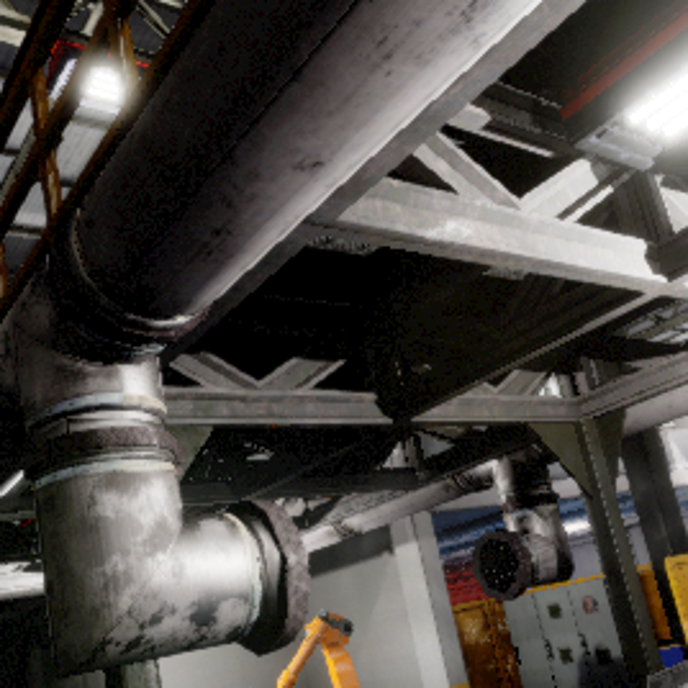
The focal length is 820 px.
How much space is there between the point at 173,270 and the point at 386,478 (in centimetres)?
559

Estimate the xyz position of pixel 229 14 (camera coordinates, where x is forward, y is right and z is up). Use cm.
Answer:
(186, -24, 68)

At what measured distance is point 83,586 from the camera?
2596 millimetres

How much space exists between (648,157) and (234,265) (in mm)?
2074

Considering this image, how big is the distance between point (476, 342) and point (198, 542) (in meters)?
2.39

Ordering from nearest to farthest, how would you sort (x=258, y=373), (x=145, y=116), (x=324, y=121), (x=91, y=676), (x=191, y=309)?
1. (x=324, y=121)
2. (x=145, y=116)
3. (x=191, y=309)
4. (x=258, y=373)
5. (x=91, y=676)

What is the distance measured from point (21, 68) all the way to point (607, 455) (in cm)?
472

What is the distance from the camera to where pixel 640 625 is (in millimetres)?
5781

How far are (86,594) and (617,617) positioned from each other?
457 centimetres

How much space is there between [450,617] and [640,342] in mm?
7474

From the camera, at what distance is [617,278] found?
357cm

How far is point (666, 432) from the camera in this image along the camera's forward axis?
18539 millimetres

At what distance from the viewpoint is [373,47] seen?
1692 millimetres

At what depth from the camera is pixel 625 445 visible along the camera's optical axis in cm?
1153

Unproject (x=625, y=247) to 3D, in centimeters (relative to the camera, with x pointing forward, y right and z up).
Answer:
(368, 125, 40)

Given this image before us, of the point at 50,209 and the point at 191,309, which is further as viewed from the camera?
the point at 50,209

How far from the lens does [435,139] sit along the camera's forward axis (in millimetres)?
3096

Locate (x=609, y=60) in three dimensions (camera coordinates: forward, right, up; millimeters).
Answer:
(3451, 1077, 1111)

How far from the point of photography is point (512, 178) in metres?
4.27

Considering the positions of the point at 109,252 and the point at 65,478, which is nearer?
the point at 109,252

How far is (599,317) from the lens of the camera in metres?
4.03

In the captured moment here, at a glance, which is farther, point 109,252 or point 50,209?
point 50,209

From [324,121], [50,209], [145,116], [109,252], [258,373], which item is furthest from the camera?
[258,373]
